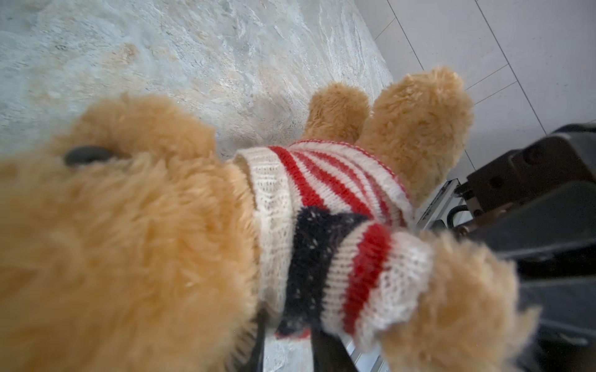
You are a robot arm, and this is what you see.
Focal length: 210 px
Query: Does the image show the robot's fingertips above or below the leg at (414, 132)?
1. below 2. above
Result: 1. below
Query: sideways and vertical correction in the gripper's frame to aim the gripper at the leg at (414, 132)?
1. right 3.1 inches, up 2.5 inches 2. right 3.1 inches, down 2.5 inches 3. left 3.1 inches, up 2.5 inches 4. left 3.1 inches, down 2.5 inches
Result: 1. right 3.1 inches, up 2.5 inches
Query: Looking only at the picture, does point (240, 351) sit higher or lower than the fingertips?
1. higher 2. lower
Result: 2. lower
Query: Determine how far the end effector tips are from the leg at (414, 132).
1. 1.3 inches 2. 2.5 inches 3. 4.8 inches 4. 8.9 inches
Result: 3. 4.8 inches
